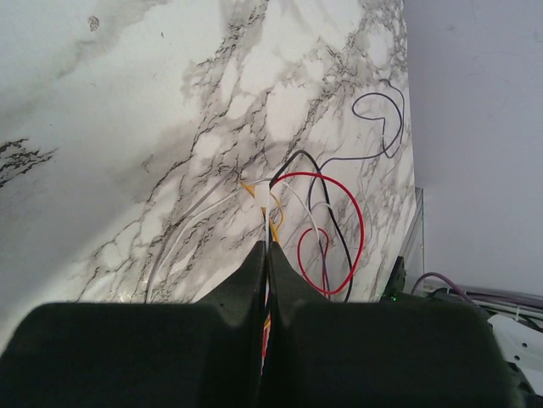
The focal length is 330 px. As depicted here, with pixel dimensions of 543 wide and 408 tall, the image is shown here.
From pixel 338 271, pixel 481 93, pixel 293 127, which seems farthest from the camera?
pixel 481 93

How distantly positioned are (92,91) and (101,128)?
0.049 ft

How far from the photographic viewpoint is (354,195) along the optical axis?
1.257ft

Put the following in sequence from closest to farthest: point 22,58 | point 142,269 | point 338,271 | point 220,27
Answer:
point 22,58 < point 142,269 < point 220,27 < point 338,271

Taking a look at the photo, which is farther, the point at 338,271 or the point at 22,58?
the point at 338,271

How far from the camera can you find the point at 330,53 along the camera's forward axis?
12.10 inches

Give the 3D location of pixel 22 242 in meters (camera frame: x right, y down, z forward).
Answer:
(-0.089, 0.013, 0.118)

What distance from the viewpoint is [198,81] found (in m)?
0.179

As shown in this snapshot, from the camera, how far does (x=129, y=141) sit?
0.149m

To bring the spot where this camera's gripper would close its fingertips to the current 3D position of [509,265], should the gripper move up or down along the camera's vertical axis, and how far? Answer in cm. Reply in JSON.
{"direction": "down", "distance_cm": 11.7}

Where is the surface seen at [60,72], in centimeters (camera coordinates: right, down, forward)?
(-7.9, -5.0, 12.3)

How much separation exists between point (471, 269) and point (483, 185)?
234 mm

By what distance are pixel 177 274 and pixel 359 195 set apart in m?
0.273

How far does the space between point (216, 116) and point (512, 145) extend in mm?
629

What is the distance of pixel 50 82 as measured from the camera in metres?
0.121

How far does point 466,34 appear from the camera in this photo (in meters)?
0.547

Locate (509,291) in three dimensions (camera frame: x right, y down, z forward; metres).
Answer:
(0.559, 0.201, 0.772)

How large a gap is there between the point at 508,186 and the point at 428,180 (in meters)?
0.146

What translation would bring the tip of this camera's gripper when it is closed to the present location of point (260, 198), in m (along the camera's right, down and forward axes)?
(-0.001, -0.023, 0.084)

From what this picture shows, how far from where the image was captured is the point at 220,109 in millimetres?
194

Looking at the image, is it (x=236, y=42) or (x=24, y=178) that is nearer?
(x=24, y=178)

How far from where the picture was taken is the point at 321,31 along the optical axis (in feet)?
0.952

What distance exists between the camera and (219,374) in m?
0.041

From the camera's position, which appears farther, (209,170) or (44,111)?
(209,170)

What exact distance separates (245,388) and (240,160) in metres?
0.164

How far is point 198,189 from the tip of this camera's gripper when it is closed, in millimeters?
56

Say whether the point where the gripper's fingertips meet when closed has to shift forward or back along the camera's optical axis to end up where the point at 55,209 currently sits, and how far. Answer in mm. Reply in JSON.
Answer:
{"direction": "back", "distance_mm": 24}
